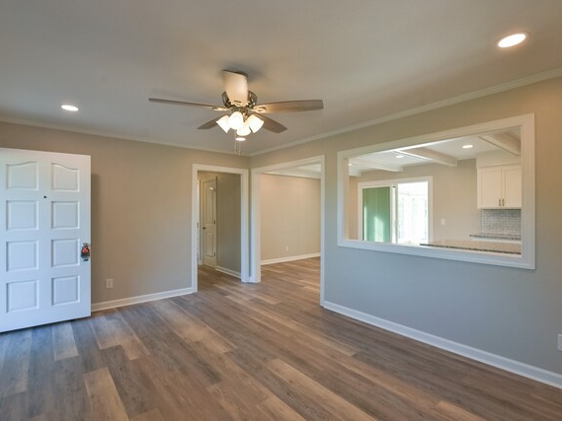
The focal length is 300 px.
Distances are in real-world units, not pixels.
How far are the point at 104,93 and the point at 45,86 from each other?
460 millimetres

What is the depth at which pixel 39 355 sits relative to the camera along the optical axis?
2.85m

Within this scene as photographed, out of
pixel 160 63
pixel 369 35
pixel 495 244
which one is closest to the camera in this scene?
pixel 369 35

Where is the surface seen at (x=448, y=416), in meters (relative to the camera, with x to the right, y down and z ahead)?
(1.14, 1.40, 2.01)

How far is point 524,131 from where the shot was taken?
249 cm

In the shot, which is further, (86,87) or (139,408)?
(86,87)

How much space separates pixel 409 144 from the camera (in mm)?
3270

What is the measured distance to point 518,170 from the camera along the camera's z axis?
493 centimetres

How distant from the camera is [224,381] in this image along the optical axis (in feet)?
7.98

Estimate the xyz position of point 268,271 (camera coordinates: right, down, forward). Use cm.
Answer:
(-29, 139, 671)

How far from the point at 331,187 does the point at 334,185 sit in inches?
2.3

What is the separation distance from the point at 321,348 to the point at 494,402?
1419 mm

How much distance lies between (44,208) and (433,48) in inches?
169

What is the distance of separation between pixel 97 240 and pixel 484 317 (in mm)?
4727

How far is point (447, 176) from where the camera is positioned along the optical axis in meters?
6.19

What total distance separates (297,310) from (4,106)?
4182 mm

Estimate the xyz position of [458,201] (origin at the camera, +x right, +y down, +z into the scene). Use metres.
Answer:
(3.62, -0.18, 6.02)

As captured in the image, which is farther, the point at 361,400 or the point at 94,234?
the point at 94,234

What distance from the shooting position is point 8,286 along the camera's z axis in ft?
11.0

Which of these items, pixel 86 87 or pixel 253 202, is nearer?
pixel 86 87

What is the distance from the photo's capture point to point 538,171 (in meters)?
2.44

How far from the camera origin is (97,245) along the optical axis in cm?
415

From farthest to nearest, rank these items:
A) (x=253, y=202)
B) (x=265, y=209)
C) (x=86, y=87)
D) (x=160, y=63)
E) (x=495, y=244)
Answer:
(x=265, y=209), (x=253, y=202), (x=495, y=244), (x=86, y=87), (x=160, y=63)
